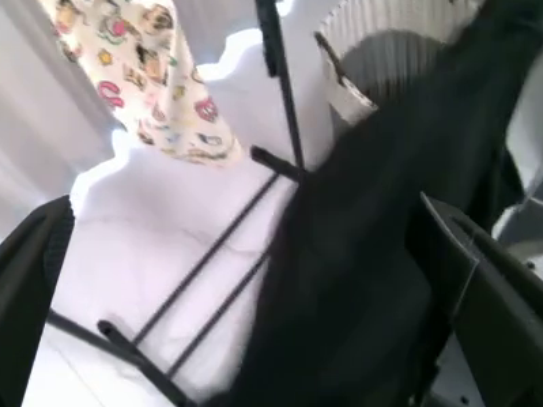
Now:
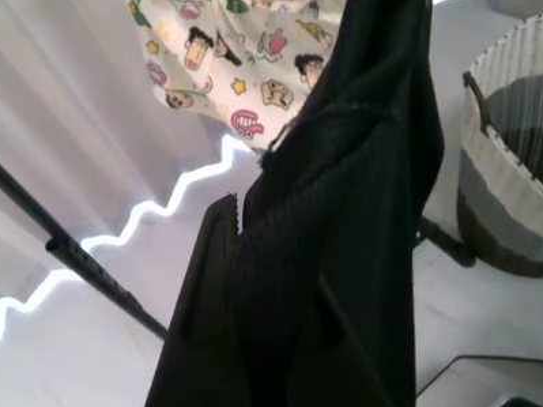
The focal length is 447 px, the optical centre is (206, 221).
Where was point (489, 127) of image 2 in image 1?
[344, 78]
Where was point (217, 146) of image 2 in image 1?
[108, 142]
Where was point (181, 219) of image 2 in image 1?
[86, 222]
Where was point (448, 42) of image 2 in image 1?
[306, 15]
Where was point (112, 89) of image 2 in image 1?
out of view
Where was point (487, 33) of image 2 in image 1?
[338, 3]
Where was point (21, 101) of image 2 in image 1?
out of view
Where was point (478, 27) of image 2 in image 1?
out of view
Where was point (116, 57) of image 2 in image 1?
out of view
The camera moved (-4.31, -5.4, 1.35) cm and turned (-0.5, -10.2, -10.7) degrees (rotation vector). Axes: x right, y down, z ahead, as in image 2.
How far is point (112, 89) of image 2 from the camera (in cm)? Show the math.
In image 1: out of view, so can't triangulate
Estimated depth ≈ 115.5 cm
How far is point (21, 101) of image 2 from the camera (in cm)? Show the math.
In image 1: out of view, so can't triangulate
Estimated depth ≈ 105.4 cm
